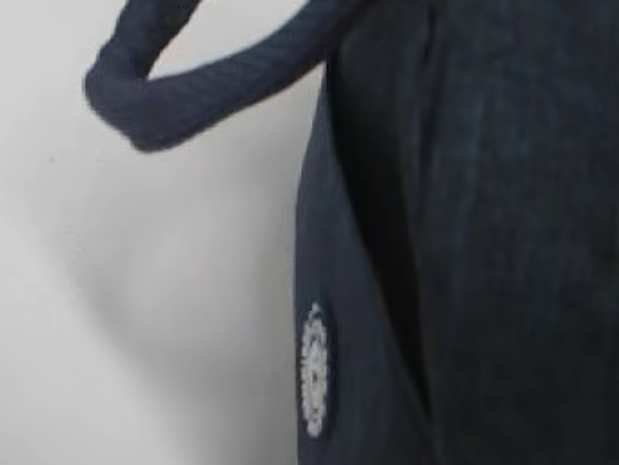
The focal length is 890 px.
Say the depth of pixel 240,413. Measure in m. Round it. Format: JSON
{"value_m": 0.34}
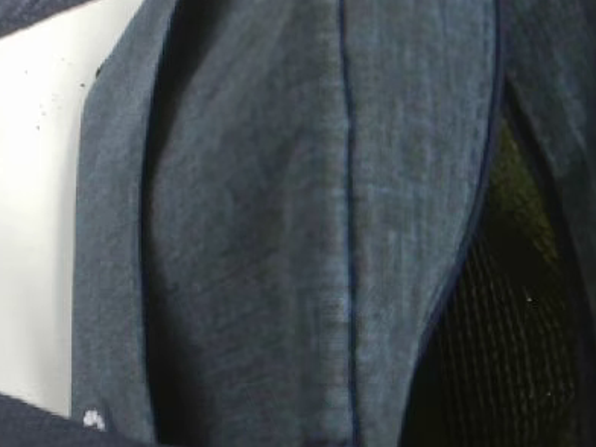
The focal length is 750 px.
Say the depth of pixel 40,175. Measure in m. Round it. Format: JSON
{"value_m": 0.33}
